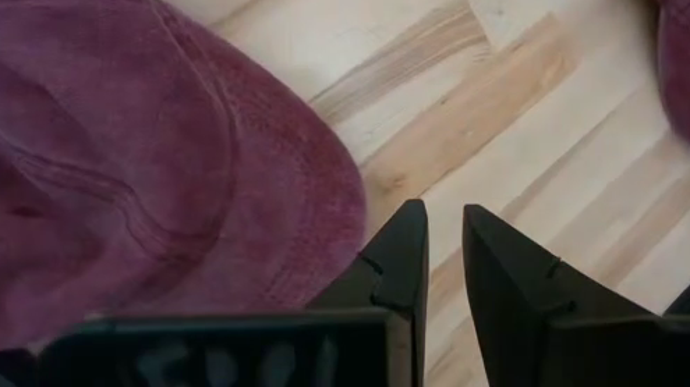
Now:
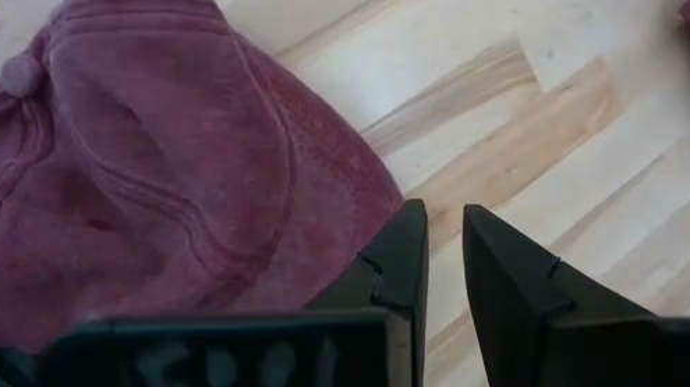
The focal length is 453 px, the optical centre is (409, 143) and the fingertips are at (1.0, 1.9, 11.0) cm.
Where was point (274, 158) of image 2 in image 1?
[211, 131]
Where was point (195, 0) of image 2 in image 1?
out of view
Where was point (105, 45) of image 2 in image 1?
[5, 17]
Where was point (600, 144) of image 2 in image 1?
[554, 101]
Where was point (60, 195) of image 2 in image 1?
out of view
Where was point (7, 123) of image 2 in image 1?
out of view
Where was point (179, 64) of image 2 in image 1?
[92, 36]
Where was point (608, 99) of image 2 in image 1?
[561, 55]
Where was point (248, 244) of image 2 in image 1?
[191, 221]
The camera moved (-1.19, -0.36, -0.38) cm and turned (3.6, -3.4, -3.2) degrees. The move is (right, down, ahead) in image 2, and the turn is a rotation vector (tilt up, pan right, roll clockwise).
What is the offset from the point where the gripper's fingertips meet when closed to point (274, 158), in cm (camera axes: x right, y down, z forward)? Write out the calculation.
Same point in image 1: (211, 131)
Lens distortion: small
Without the rotation = (211, 131) rotated by (-3.6, 3.4, 3.2) degrees = (242, 149)
Shift in x = 242 - 274 = -32 px
Pixels from centre = 242 - 409 = -167 px
Depth = (focal length * move right - pixels from centre * move ahead) / shift = (453 * (-1.19) - (-167) * (-0.38)) / (-32) = (-539.07 - 63.46) / (-32) = -602.53 / (-32) = 18.8 cm
Right of the camera = (x - centre x) * depth / focal length = (274 - 409) * 18.8 / 453 = -5.6 cm
Down from the camera = (y - centre y) * depth / focal length = (158 - 143) * 18.8 / 453 = 0.6 cm
Offset = (right, down, depth) - fingertips = (-5.6, 0.6, 18.8) - (1.0, 1.9, 11.0) = (-6.6, -1.3, 7.8) cm
Would closing now pinch that exact spot? no
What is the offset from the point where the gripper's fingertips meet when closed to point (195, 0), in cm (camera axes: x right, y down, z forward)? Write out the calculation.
Same point in image 1: out of view, so can't triangulate
Estimated depth ~ 16.3 cm
Right of the camera = (x - centre x) * depth / focal length = (195 - 409) * 16.3 / 453 = -7.7 cm
Down from the camera = (y - centre y) * depth / focal length = (0 - 143) * 16.3 / 453 = -5.1 cm
Offset = (right, down, depth) - fingertips = (-7.7, -5.1, 16.3) - (1.0, 1.9, 11.0) = (-8.7, -7.0, 5.3) cm
Would closing now pinch that exact spot? no
